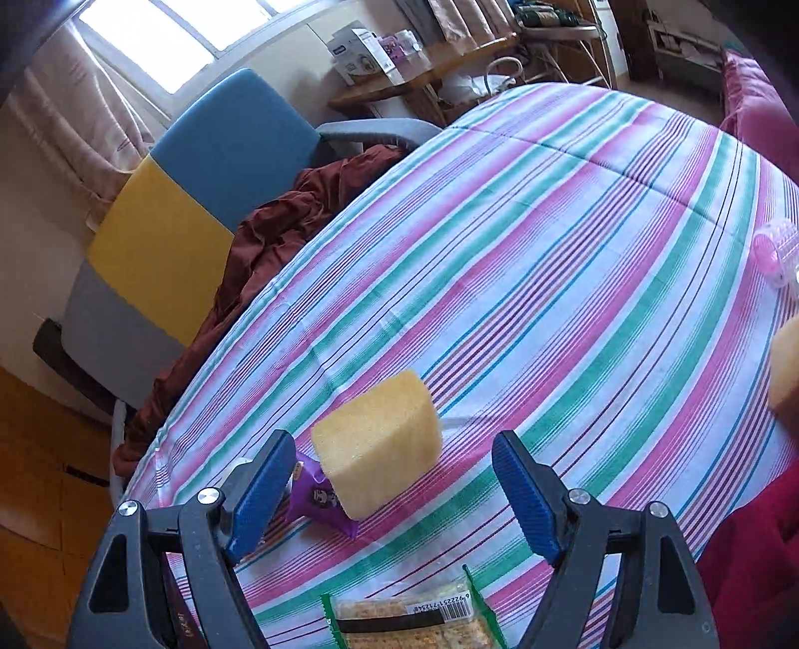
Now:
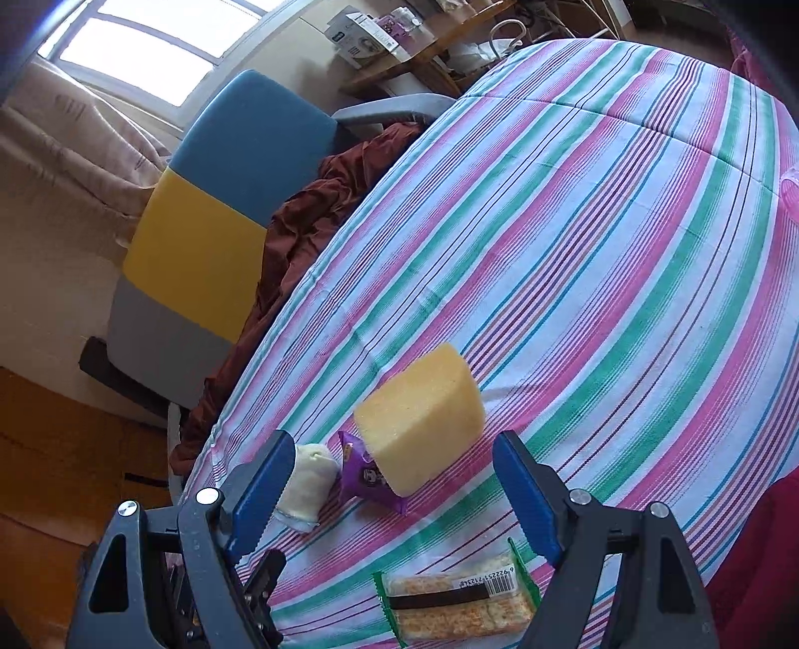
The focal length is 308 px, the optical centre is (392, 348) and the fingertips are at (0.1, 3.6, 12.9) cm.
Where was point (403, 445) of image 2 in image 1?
[363, 465]
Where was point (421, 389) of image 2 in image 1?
[384, 410]
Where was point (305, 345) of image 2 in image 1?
[260, 357]
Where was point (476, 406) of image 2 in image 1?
[435, 432]
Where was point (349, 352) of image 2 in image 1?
[305, 369]
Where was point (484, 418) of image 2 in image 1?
[441, 445]
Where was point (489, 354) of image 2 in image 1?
[448, 384]
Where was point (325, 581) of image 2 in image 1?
[268, 601]
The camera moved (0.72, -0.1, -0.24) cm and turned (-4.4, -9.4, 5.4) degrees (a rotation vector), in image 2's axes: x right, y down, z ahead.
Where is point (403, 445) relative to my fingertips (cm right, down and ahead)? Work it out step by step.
Same point in image 1: (363, 465)
Lens distortion: too large to triangulate
Depth by eye ≈ 14.6 cm
Right of the camera = (x - centre x) * depth / focal length = (403 - 392) * 14.6 / 308 = 0.5 cm
Down from the camera = (y - centre y) * depth / focal length = (445 - 348) * 14.6 / 308 = 4.6 cm
Offset = (right, down, depth) - fingertips = (0.5, 4.6, 14.6) - (0.1, 3.6, 12.9) = (0.4, 1.0, 1.7) cm
Between the fingers? maybe
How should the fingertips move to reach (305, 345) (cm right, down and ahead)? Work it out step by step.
Same point in image 1: (260, 357)
Lens distortion: too large to triangulate
Depth by eye ≈ 34.7 cm
Right of the camera ≈ -10.1 cm
Down from the camera ≈ -0.4 cm
Offset = (right, down, depth) - fingertips = (-10.1, -0.4, 34.7) - (0.1, 3.6, 12.9) = (-10.2, -4.0, 21.8) cm
Between the fingers? no
